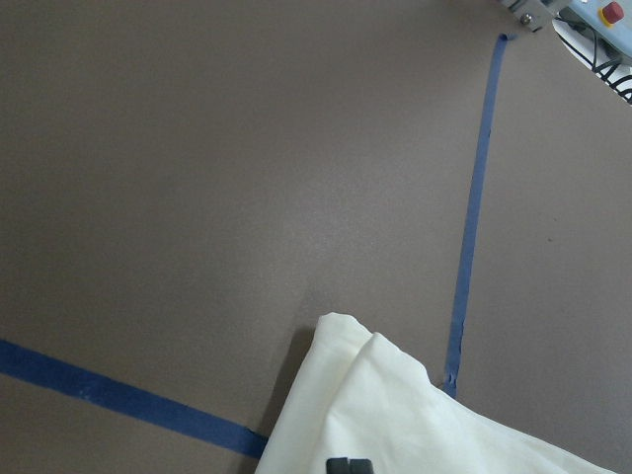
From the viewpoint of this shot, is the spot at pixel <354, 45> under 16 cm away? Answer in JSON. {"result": false}
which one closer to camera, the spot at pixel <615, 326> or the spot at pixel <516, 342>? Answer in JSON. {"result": "spot at pixel <516, 342>"}
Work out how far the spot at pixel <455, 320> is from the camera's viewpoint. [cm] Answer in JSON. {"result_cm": 26.3}
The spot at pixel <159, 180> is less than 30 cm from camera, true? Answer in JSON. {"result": true}
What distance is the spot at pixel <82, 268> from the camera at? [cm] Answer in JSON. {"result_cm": 17.9}
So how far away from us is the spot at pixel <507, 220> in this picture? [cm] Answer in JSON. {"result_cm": 31.3}
